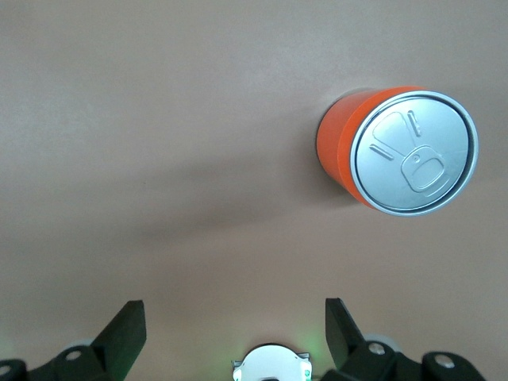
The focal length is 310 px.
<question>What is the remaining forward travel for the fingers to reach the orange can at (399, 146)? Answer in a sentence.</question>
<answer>I'd say 23.7 cm.</answer>
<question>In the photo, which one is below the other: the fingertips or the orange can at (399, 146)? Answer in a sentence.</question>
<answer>In the photo, the fingertips are below the orange can at (399, 146).</answer>
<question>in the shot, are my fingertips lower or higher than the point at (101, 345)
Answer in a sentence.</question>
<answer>The fingertips are higher in the shot.</answer>
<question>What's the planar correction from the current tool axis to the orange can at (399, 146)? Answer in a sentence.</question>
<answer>Translate 19.7 cm right and 9.1 cm up.</answer>
